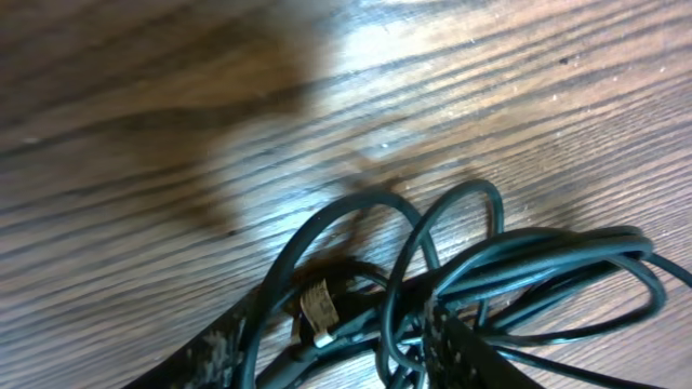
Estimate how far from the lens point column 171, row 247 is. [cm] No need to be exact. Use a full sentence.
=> The distance from the camera to point column 171, row 247 is 11 centimeters.
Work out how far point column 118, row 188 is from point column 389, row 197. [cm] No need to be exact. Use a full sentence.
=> Taking depth into account, point column 118, row 188 and point column 389, row 197 are 8 centimeters apart.
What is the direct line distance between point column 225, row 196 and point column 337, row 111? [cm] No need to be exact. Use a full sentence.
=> The distance separating point column 225, row 196 and point column 337, row 111 is roughly 4 centimeters.
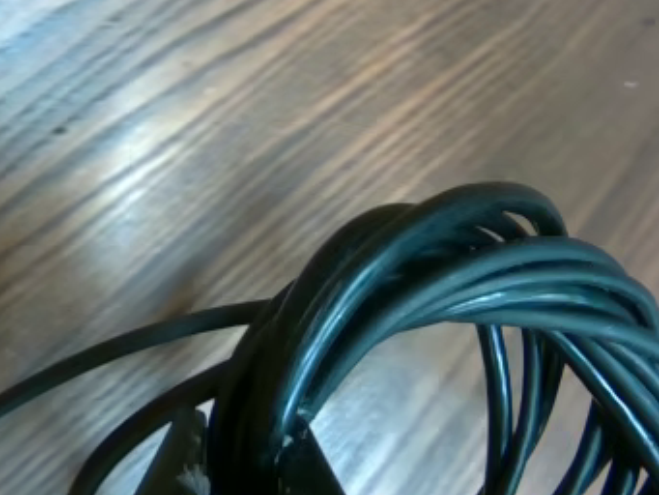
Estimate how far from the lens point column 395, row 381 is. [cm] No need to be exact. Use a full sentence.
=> The distance from the camera to point column 395, row 381 is 21 centimeters.
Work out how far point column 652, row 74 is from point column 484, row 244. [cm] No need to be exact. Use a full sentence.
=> Taking depth into account, point column 652, row 74 and point column 484, row 244 are 19 centimeters apart.
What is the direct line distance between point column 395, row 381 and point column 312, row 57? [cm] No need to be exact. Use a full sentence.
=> The distance separating point column 395, row 381 and point column 312, row 57 is roughly 11 centimeters.
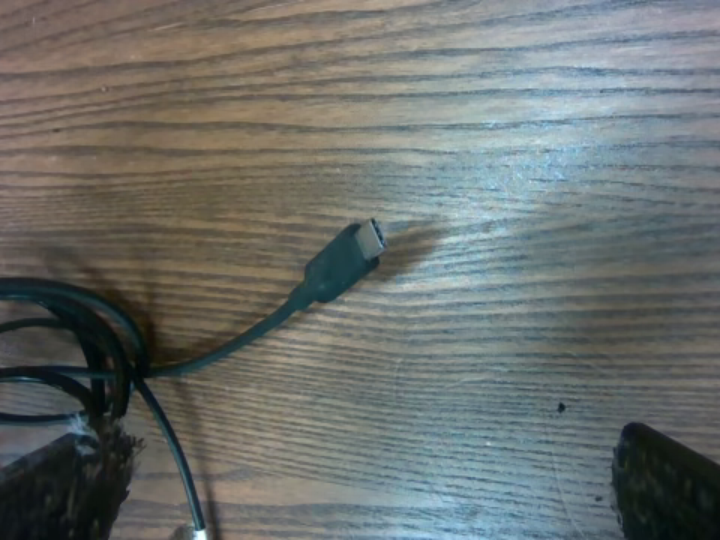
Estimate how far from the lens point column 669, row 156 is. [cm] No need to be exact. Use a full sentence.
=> The distance from the camera to point column 669, row 156 is 13 centimeters.
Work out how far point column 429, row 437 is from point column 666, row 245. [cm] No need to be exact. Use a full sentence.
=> Taking depth into account, point column 429, row 437 and point column 666, row 245 are 9 centimeters apart.
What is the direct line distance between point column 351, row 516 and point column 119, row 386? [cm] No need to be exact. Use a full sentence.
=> The distance separating point column 351, row 516 and point column 119, row 386 is roughly 10 centimeters.
